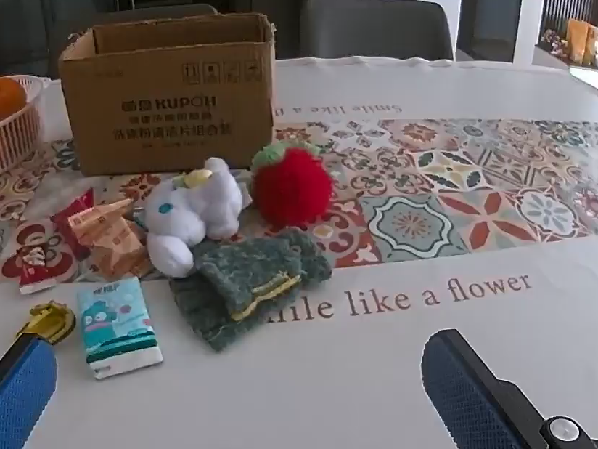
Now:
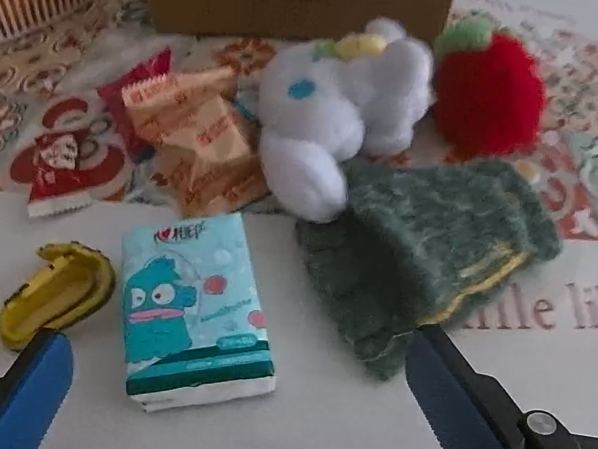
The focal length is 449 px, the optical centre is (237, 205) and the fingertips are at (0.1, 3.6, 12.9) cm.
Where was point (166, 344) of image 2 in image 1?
[103, 337]
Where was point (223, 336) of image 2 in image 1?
[130, 330]
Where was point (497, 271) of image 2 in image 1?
[278, 286]
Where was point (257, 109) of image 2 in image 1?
[144, 221]
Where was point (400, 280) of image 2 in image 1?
[220, 297]
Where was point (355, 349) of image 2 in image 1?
[202, 336]
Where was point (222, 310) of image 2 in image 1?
[129, 319]
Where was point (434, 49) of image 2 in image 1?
[250, 167]
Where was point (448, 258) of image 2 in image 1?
[245, 282]
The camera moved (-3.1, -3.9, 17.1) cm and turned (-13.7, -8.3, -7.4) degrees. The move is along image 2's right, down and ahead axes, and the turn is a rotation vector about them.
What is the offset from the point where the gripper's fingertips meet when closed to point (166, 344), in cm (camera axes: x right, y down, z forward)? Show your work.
In image 1: (103, 337)
Lens distortion: small
Without the rotation = (103, 337) rotated by (13.7, 8.3, 7.4) degrees = (167, 211)
Shift in y = 211 − 344 = -133 px
Pixels from centre = 211 − 205 = 6 px
Depth = (focal length × move down − pixels from centre × move ahead) ÷ shift = (449 × (-3.9) − 6 × 17.1) ÷ (-133) = (-1751.1 − 102.6) ÷ (-133) = -1853.7 ÷ (-133) = 13.9 cm
Right of the camera ≈ -2.3 cm
Down from the camera ≈ 4.5 cm
From the fingertips = (right, down, depth) − fingertips = (-2.3, 4.5, 13.9) − (0.1, 3.6, 12.9) = (-2.4, 0.9, 1.0) cm
Is that point where the fingertips would close? maybe
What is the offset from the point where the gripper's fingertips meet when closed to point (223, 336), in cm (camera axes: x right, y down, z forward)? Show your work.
In image 1: (130, 330)
Lens distortion: small
Without the rotation = (130, 330) rotated by (13.7, 8.3, 7.4) degrees = (192, 208)
Shift in y = 208 − 336 = -128 px
Pixels from centre = 208 − 205 = 3 px
Depth = (focal length × move down − pixels from centre × move ahead) ÷ shift = (449 × (-3.9) − 3 × 17.1) ÷ (-128) = (-1751.1 − 51.3) ÷ (-128) = -1802.4 ÷ (-128) = 14.1 cm
Right of the camera = (x − centre x) × depth ÷ focal length = (223 − 237) × 14.1 ÷ 449 = -0.4 cm
Down from the camera = (y − centre y) × depth ÷ focal length = (336 − 205) × 14.1 ÷ 449 = 4.1 cm
From the fingertips = (right, down, depth) − fingertips = (-0.4, 4.1, 14.1) − (0.1, 3.6, 12.9) = (-0.5, 0.5, 1.2) cm
Is that point where the fingertips would close? maybe
